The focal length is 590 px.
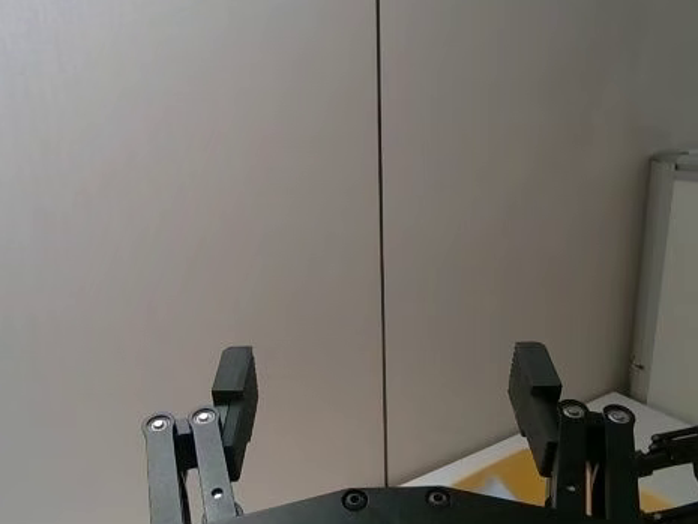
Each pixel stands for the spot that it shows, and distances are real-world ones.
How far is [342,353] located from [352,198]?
0.507ft

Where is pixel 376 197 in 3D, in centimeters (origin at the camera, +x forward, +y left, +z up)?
(58.0, -2.7, 6.2)

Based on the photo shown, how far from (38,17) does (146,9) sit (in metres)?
0.072

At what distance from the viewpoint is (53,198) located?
428mm

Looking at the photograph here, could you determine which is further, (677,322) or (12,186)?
(677,322)

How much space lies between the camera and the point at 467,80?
612 mm

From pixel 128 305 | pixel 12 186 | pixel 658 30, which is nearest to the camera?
pixel 12 186

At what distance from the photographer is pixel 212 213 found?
494 mm

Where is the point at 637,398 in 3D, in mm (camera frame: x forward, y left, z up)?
(892, -448, -212)

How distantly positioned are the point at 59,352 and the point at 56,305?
1.41 inches

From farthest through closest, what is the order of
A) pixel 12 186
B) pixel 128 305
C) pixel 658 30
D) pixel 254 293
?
pixel 658 30 → pixel 254 293 → pixel 128 305 → pixel 12 186

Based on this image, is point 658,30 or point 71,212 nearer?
point 71,212

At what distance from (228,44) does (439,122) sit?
0.227 meters

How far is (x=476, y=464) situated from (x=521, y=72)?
476 mm

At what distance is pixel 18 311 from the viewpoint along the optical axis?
42.3 centimetres

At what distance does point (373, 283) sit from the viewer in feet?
1.957

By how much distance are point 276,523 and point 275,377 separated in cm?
44.3

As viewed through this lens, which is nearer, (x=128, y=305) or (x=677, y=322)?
(x=128, y=305)

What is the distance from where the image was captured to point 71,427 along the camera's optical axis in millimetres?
456

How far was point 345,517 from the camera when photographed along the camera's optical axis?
117 mm

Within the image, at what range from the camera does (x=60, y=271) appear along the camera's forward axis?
437mm

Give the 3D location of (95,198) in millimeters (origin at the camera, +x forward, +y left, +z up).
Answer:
(443, 187, 46)

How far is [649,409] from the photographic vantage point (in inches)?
33.77
